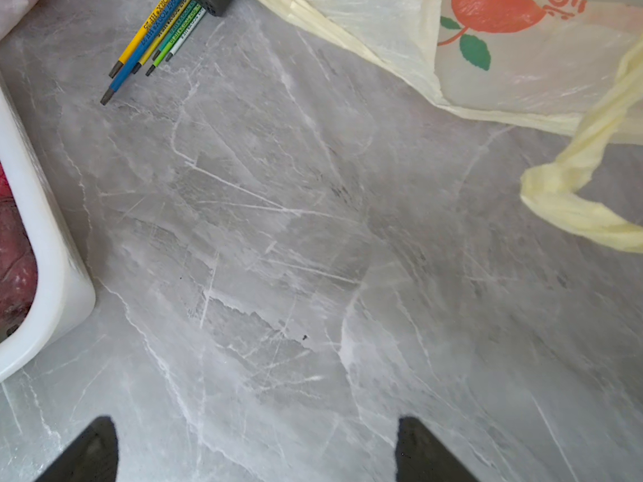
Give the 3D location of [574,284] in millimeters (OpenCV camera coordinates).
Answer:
(152, 24, 270)

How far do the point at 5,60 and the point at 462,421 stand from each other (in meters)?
0.450

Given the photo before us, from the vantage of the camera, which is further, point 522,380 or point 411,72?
point 522,380

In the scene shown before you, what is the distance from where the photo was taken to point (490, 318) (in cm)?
26.3

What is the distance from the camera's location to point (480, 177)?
0.285 m

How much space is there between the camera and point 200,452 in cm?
23.4

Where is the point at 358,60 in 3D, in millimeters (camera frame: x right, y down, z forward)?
(26, -134, 304)

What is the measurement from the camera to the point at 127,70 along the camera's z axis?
281 millimetres

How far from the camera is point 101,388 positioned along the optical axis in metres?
0.238

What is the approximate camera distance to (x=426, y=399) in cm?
24.9

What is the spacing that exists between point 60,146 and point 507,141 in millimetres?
343

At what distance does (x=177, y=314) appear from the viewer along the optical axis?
0.252 m

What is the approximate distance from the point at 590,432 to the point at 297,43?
0.308 metres

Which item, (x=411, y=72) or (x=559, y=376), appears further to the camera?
(x=559, y=376)

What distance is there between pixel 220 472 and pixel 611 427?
22.7 cm

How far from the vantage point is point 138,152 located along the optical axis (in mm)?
278

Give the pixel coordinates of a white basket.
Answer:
[60,237]

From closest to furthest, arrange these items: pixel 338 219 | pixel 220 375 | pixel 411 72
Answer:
1. pixel 411 72
2. pixel 220 375
3. pixel 338 219
